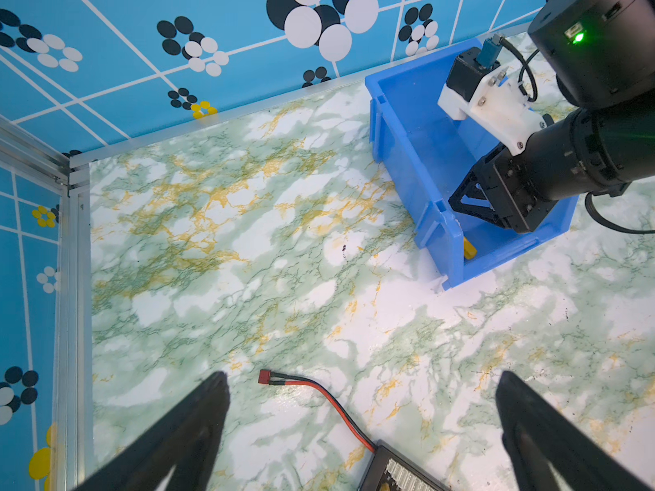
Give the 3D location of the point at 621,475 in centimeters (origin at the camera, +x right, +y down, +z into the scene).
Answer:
(6.0, 4.4, 5.3)

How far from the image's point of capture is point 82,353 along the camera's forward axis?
14.84 inches

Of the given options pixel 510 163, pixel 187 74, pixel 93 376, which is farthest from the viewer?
pixel 187 74

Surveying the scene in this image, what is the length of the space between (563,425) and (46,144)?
24.40 inches

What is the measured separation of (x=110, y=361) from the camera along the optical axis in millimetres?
354

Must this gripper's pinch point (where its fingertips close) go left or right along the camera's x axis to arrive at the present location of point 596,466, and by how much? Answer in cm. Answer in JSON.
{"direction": "right", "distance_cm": 4.8}

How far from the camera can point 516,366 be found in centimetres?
31.2

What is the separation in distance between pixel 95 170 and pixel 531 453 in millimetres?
562

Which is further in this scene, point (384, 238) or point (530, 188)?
point (384, 238)

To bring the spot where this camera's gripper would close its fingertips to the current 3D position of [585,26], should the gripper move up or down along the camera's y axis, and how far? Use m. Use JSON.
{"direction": "up", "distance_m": 0.154}

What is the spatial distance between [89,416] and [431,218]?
44.2 centimetres

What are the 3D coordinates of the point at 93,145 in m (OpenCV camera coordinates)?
(-0.362, -0.147, 0.458)

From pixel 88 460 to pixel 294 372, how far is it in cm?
24.1

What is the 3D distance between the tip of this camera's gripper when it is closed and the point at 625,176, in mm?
220

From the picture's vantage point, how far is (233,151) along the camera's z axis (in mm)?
425

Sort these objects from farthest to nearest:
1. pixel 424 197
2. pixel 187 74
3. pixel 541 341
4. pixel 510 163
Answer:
pixel 187 74, pixel 541 341, pixel 424 197, pixel 510 163

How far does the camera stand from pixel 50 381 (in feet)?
1.272

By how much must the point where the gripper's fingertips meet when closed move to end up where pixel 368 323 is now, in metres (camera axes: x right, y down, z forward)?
(0.044, 0.043, 0.243)

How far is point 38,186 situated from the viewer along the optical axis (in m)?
0.436

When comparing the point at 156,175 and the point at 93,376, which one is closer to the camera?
the point at 93,376

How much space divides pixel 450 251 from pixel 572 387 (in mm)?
223

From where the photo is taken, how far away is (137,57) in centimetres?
36.9

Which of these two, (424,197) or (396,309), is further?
(396,309)

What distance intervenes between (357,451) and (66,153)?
1.876 feet

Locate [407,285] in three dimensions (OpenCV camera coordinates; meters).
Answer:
(0.104, 0.047, 0.348)

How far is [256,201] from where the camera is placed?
1.307 ft

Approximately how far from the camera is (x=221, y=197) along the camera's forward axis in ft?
1.327
